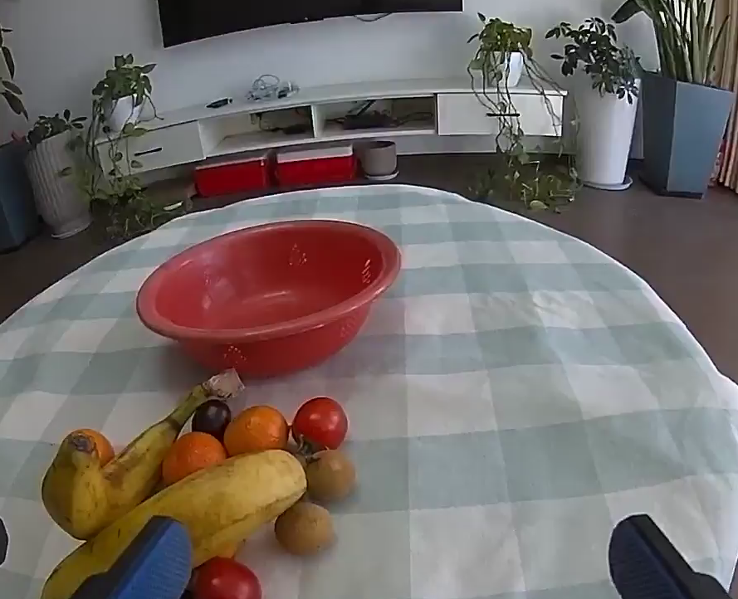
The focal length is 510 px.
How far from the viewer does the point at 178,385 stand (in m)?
0.330

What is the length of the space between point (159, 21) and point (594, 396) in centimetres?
241.5

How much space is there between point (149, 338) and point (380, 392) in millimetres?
207

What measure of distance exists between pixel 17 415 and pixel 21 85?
253.8cm

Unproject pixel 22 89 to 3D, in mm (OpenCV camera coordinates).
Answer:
(-1741, -1132, 1978)

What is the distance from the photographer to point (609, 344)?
0.325m

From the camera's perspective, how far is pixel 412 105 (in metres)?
2.141

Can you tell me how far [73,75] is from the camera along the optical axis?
6.564ft

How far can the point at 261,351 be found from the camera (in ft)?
0.957

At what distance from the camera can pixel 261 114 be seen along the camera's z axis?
7.221ft

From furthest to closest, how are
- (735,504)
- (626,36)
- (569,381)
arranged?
(626,36) → (569,381) → (735,504)

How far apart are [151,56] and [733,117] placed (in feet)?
8.963

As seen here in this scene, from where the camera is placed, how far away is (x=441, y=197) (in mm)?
599

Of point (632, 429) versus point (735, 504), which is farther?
point (632, 429)

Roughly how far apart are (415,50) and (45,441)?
2.209m

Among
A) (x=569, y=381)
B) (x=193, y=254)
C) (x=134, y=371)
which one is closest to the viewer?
(x=569, y=381)

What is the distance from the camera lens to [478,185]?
2.024m

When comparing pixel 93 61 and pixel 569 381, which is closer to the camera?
pixel 569 381

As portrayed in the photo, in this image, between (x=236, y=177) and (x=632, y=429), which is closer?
(x=632, y=429)

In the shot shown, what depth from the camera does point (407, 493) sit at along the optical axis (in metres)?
0.235

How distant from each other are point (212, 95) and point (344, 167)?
72.8 cm

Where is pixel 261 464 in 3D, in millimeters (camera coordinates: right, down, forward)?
(-44, 64, 191)

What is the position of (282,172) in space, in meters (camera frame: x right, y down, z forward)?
(-0.382, -0.569, 2.185)
